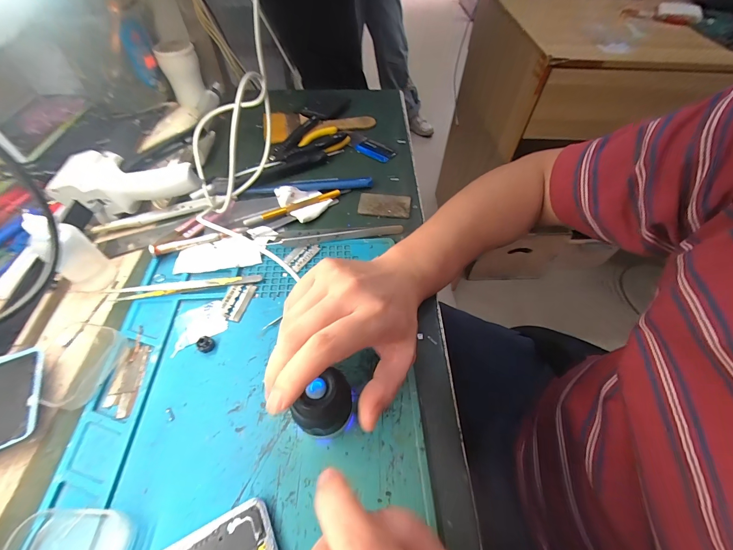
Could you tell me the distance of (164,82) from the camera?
1.559 feet

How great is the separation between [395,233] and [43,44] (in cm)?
58.2

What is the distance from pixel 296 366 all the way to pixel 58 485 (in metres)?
0.186

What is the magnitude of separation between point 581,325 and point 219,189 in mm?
1338

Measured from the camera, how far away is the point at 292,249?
1.089 feet

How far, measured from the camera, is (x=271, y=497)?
0.206m

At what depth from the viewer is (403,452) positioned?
0.729 feet

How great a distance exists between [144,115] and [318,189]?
0.995ft

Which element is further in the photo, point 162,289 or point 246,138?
point 246,138

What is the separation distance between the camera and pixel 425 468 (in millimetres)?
217

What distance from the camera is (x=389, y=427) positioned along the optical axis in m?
0.231

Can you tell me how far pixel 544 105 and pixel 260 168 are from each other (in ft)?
2.019

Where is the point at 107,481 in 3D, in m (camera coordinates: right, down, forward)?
(-0.170, 0.136, 0.207)

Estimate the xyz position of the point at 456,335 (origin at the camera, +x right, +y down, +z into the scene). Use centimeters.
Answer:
(15.9, 10.6, 55.3)

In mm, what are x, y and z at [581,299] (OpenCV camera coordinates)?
(819, 93, 1203)

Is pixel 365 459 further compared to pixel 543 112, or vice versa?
pixel 543 112

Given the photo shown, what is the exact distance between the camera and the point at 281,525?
19.7cm

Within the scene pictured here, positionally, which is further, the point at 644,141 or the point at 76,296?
the point at 76,296

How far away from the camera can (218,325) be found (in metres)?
0.279

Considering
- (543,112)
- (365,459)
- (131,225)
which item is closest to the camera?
(365,459)

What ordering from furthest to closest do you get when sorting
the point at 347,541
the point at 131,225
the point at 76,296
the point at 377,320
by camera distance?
the point at 131,225, the point at 76,296, the point at 377,320, the point at 347,541

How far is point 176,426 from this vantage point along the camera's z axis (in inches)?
9.10
